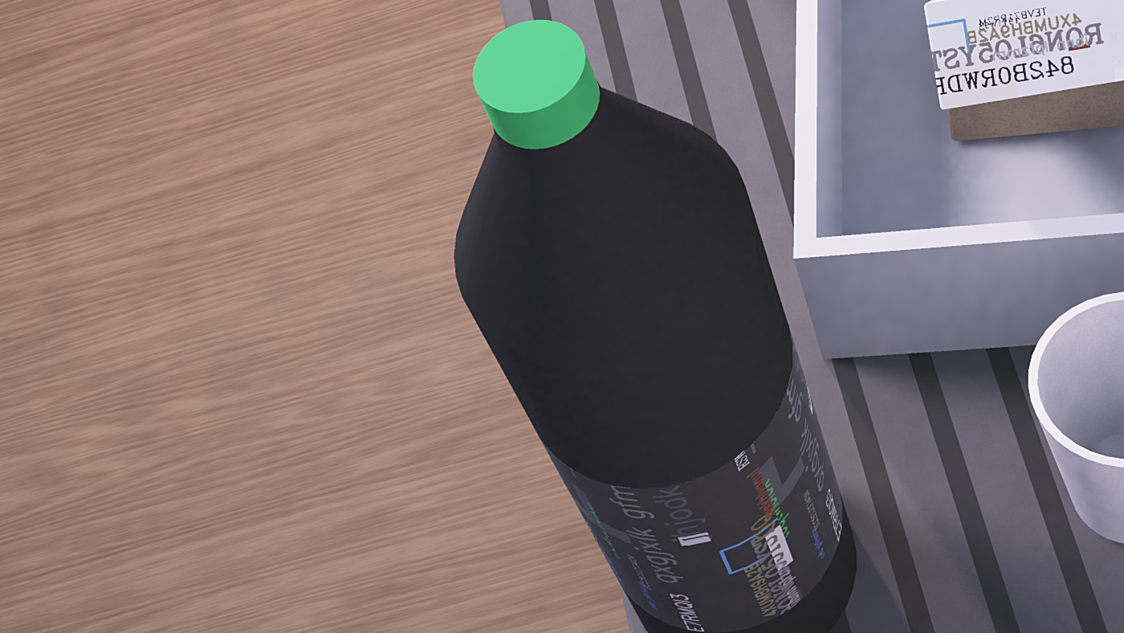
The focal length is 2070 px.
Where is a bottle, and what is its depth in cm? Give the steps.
Location: (650, 347)
Opposite edges: (508, 379), (779, 295)
Apparent size = sqrt((779 - 508)^2 + (379 - 295)^2) = 284 px
Real size: about 8.5 cm
Distance = focal length * real size / apparent size = 2070 * 8.5 / 284 = 62.0 cm
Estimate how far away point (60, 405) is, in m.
1.681
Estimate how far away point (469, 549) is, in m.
1.517
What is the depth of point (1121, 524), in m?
0.737
